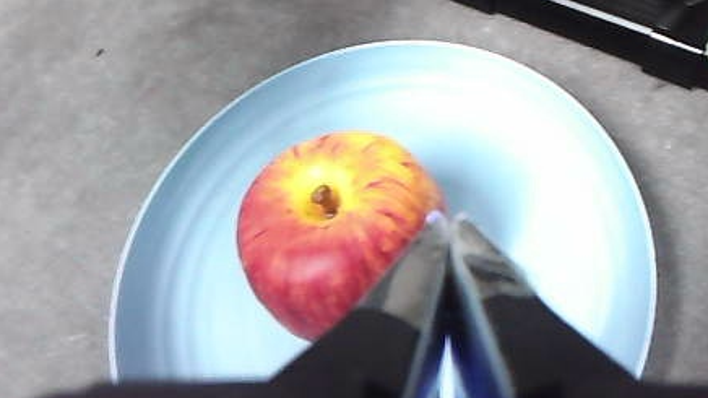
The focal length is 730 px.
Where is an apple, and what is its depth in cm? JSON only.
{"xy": [332, 233], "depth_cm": 22.5}
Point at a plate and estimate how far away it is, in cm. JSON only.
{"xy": [551, 181], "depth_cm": 29.7}
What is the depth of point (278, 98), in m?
0.322
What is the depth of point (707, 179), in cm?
29.6
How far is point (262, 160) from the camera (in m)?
0.318
